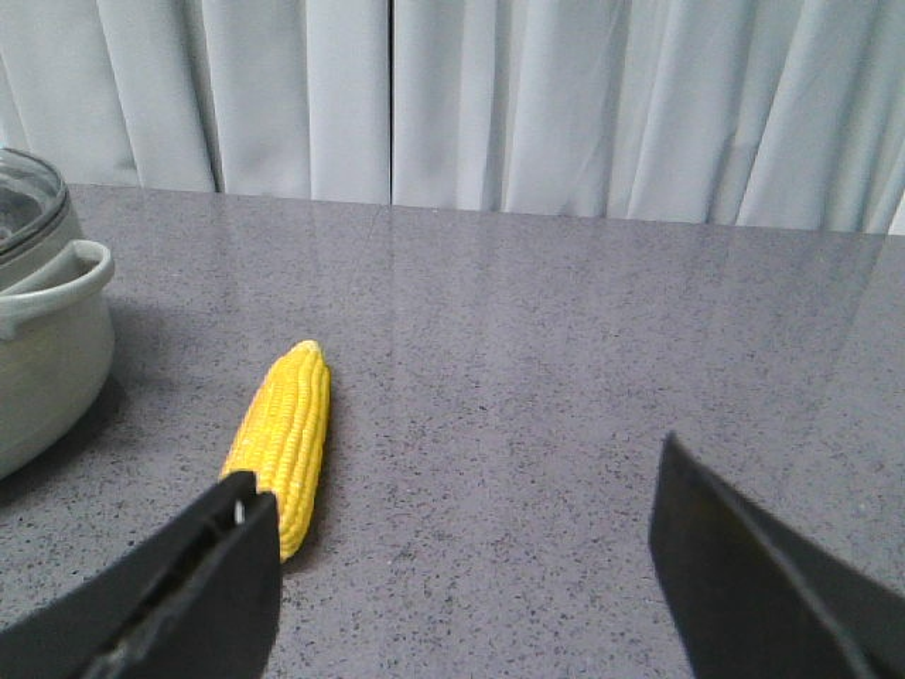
Query: In the wrist camera's frame, what's the left/right, up/down and forward/back translation from the corn at (277,444) to the lid at (33,190)? Use centimetres. No need to be exact.
Result: left by 17; up by 15; forward by 7
Query: Someone wants to drag the pot at (54,272) to the corn at (277,444). Do they drag it right or left in the picture?
Result: right
Query: which way does the corn at (277,444) move in the image to get to the pot at (54,272), up or down?
Result: up
